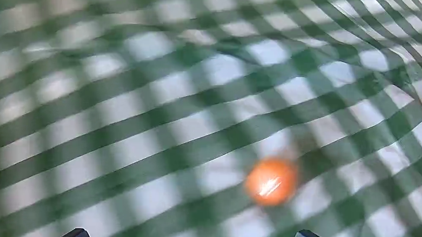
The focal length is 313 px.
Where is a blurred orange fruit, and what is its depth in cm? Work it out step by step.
Position in the image: (271, 181)
Edges: (244, 182), (298, 182)
Apparent size = 298 − 244 = 54 px
True size ≈ 4.6 cm
Depth = focal length × true size / apparent size = 313 × 4.6 / 54 = 26.7 cm
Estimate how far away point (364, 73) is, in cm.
31.7
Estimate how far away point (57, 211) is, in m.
0.268
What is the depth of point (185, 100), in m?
0.331
